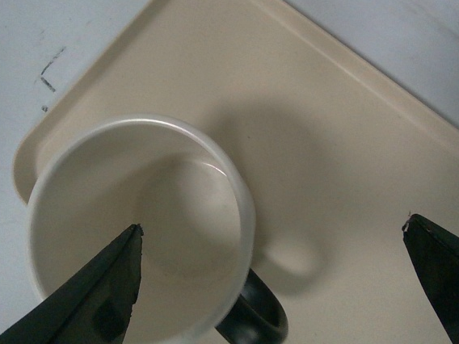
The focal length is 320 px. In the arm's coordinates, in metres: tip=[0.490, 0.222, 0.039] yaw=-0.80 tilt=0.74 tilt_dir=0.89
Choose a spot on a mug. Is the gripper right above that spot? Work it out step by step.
Mug: pixel (204, 218)
Where the gripper would land: (263, 224)
Gap right in the picture ≈ -0.039 m
Gap up in the picture ≈ 0.003 m
Picture right, in the arm's axes = (cos(yaw), sin(yaw)) = (cos(-0.80), sin(-0.80)) = (0.697, -0.717)
Picture up, in the arm's axes = (-sin(yaw), cos(yaw)) = (0.717, 0.697)
Move = gap right · picture right + gap up · picture up = -0.039 · (0.697, -0.717) + 0.003 · (0.717, 0.697) = (-0.025, 0.030) m
Goal = tip + move = (0.490, 0.222) + (-0.025, 0.030) = (0.465, 0.252) m
Distance to move = √((-0.025)² + 0.030²) = 0.039 m
Lined up (within 0.02 m)? 0.039 ≥ 0.02, so no
